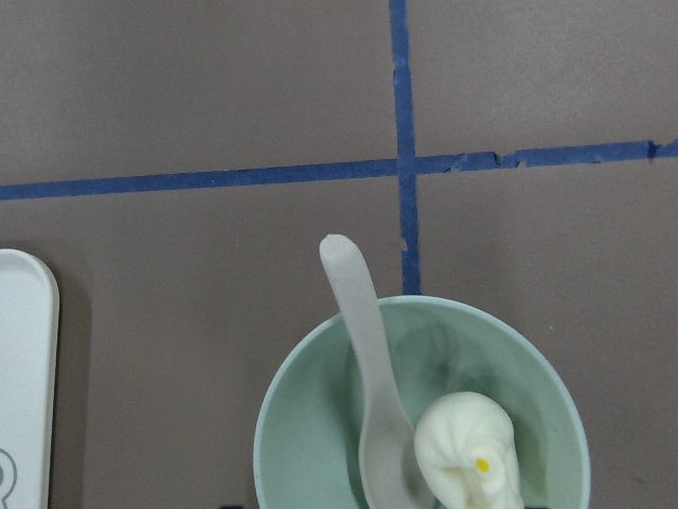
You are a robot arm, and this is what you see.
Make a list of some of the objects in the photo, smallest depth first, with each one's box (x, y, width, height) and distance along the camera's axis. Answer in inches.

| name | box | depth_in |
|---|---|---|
| light green bowl | [253, 296, 337, 213] | 9.3 |
| white spoon | [320, 234, 114, 275] | 9.6 |
| blue tape | [416, 140, 262, 34] | 10.0 |
| blue tape | [0, 159, 397, 41] | 10.8 |
| blue tape | [390, 0, 31, 295] | 11.1 |
| white plastic tray | [0, 249, 59, 260] | 11.7 |

